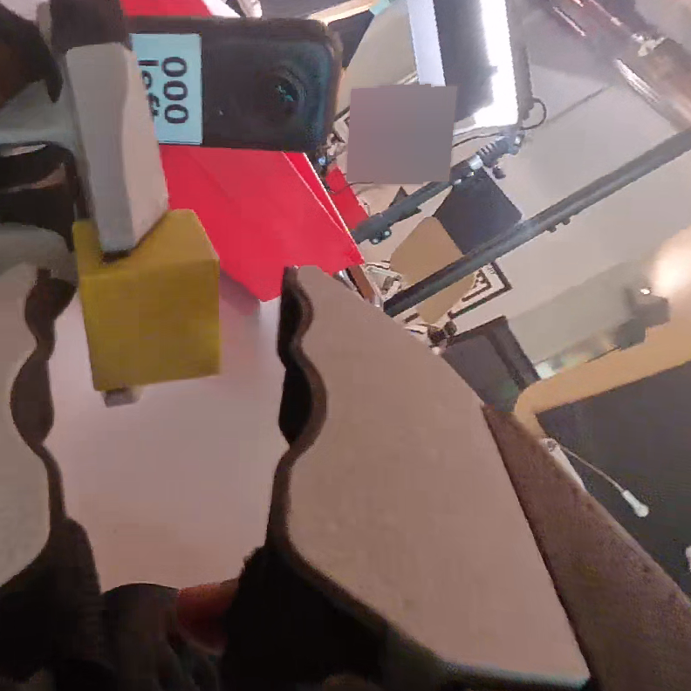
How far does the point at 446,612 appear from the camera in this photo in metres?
0.073

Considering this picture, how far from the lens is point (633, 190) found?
18.521 feet

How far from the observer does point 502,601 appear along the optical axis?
0.076m

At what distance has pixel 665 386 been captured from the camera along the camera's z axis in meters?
0.801
